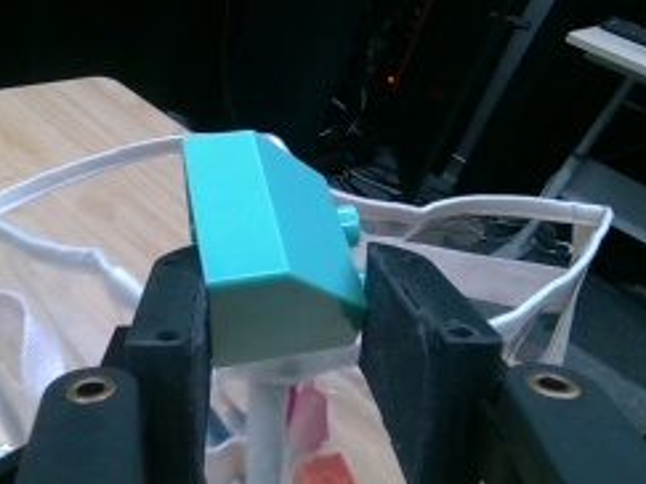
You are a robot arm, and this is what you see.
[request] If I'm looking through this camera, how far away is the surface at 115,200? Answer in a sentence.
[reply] It's roughly 0.5 metres from the lens.
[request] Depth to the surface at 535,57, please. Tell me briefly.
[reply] Somewhere near 1.9 metres.
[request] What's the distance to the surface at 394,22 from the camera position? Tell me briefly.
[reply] About 2.0 metres from the camera.
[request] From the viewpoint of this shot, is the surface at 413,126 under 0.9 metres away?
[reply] nope
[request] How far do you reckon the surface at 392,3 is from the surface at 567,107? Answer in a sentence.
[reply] I get 0.6 metres.
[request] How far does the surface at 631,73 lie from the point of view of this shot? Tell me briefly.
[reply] Estimated at 1.3 metres.
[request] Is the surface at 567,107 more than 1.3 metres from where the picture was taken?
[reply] yep
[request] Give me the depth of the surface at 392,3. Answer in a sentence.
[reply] The camera is 2.0 metres from the surface at 392,3.
